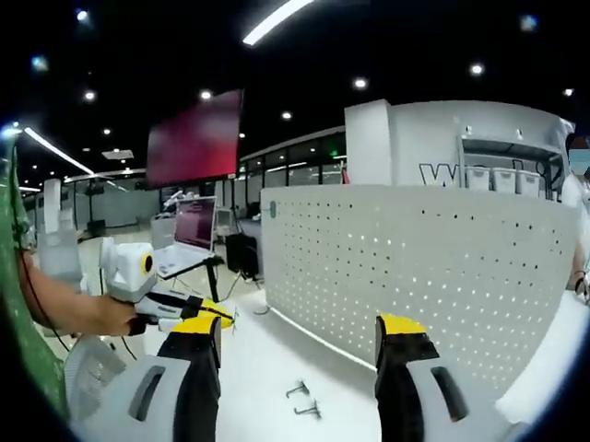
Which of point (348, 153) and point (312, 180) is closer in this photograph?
point (348, 153)

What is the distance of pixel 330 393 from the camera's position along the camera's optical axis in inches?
10.32

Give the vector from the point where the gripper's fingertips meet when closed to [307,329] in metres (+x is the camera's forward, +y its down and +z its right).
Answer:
(0.330, 0.210, 0.013)

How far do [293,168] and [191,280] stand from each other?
339.6 cm

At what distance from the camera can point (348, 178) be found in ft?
9.028

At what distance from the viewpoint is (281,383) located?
29.1cm

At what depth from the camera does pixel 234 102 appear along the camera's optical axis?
571 millimetres

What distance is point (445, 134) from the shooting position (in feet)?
5.959

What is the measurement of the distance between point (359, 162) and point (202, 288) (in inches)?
108.58

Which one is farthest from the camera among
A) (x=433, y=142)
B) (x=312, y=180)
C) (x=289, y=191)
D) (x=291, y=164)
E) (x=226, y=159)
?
(x=291, y=164)

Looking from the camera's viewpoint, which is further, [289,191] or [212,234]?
[212,234]

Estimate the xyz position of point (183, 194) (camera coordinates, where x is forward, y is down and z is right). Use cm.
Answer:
(418.0, -81.1, -282.7)

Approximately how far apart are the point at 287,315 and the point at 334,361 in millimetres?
204

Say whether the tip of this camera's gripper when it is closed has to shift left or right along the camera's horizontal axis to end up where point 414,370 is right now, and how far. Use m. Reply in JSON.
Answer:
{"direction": "right", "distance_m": 0.030}

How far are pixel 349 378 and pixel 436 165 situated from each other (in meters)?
2.681

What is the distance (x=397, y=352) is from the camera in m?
0.063

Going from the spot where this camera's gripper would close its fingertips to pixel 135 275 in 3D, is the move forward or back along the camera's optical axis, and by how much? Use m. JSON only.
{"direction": "forward", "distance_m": 0.036}

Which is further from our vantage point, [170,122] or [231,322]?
[170,122]

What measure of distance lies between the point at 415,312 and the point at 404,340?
246 millimetres

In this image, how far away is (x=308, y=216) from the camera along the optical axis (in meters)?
0.412

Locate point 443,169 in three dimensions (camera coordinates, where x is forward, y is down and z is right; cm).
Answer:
(193.9, -75.4, 190.1)

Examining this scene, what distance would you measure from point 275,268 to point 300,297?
0.380ft

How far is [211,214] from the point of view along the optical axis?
29.52 inches

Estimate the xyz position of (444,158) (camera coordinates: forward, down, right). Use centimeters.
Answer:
(190.0, -90.1, 191.9)

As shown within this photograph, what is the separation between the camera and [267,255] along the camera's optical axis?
0.550 meters

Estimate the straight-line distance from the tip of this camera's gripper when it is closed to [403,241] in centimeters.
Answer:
20.7

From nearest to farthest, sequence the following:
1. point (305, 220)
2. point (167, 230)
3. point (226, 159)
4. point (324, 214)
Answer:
point (324, 214) → point (305, 220) → point (226, 159) → point (167, 230)
